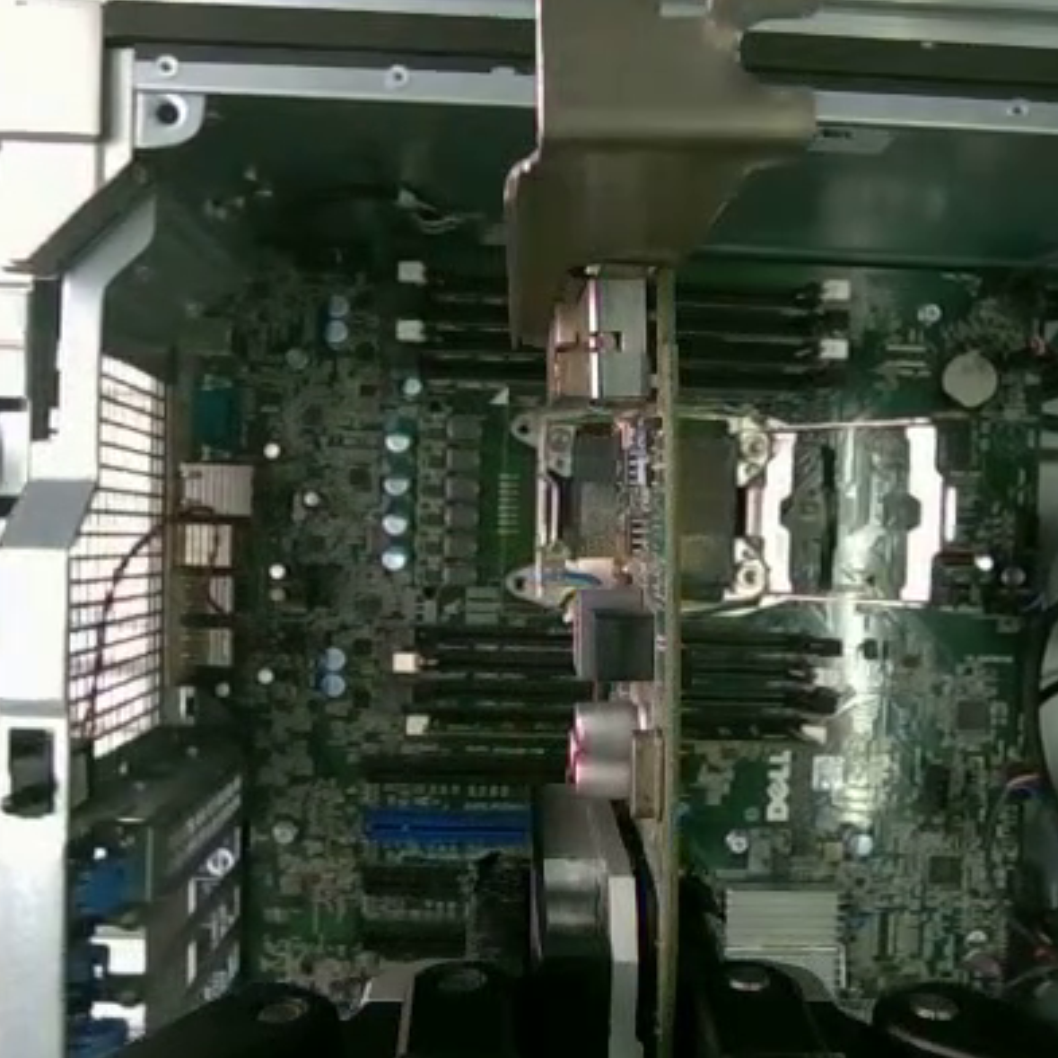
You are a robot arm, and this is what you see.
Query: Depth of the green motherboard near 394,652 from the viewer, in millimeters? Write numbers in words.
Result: Three hundred seventy-eight millimetres.
